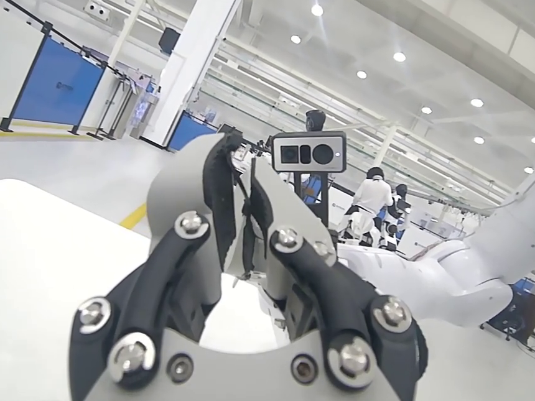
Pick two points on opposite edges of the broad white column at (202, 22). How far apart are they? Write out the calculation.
Actual span ≈ 51.8 cm
Edge pixels: (189, 16), (223, 31)
Span in the image = √((223 − 189)² + (31 − 16)²) = 37 px
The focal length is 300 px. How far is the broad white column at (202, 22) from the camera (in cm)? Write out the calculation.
Distance = focal length × actual span ÷ span in the image = 300 × 51.8 ÷ 37 = 420.0 cm
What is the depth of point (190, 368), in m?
0.06
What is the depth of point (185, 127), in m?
5.67
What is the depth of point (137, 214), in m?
2.47
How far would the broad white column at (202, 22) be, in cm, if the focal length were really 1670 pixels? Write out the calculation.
Distance = focal length × actual span ÷ span in the image = 1670 × 51.8 ÷ 37 = 2338.0 cm
